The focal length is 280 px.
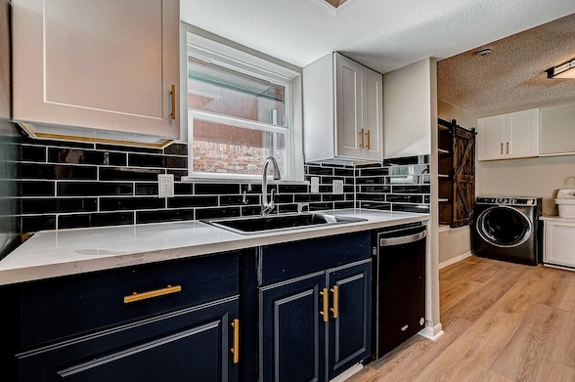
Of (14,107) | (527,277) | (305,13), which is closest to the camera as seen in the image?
(14,107)

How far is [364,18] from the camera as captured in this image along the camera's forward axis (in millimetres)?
1592

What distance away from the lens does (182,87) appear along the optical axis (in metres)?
1.63

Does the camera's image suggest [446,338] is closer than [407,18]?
No

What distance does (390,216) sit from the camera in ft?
6.45

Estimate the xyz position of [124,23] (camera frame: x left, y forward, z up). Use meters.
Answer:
(0.65, 1.08, 0.67)

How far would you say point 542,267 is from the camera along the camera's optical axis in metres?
3.82

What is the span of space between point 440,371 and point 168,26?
7.72 ft

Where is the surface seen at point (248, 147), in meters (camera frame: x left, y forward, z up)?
(0.29, 2.05, 0.33)

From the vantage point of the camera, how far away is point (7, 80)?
0.86m

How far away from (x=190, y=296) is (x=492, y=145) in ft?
16.6

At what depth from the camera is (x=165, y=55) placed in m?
1.18

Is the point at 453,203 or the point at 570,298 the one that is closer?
the point at 570,298

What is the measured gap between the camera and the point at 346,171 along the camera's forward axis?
255 cm

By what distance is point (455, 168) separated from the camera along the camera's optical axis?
3.58 metres

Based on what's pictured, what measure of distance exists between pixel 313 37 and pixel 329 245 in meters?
1.32

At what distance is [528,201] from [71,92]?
4.97 m

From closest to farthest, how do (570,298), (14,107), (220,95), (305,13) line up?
(14,107) < (305,13) < (220,95) < (570,298)

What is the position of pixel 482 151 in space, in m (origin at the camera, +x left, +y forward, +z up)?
(-3.11, 4.52, 0.63)

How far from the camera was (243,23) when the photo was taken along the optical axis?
5.34ft

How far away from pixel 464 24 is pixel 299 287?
1803 millimetres

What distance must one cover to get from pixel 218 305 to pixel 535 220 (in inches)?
179

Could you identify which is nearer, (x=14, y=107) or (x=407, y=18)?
(x=14, y=107)
